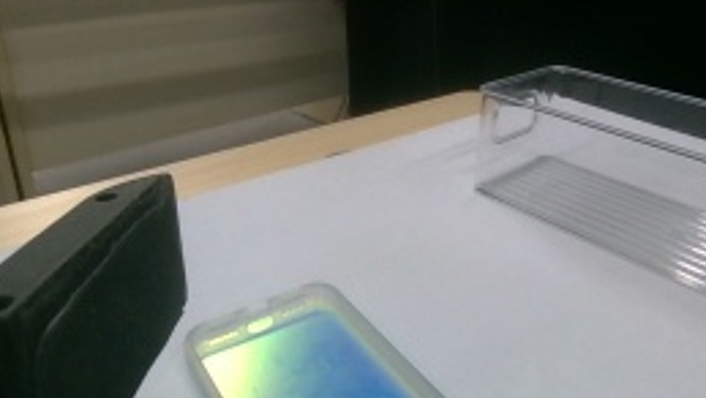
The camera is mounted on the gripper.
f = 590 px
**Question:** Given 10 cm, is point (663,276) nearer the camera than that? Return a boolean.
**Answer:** False

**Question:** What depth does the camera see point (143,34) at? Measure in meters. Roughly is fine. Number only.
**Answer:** 1.44

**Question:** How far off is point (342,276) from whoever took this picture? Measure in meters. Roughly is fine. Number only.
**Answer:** 0.31

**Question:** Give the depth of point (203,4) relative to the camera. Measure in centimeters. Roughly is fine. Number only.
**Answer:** 151

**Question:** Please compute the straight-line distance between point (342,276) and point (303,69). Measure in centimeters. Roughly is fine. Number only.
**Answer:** 156

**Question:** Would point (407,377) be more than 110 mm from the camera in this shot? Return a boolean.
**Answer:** True

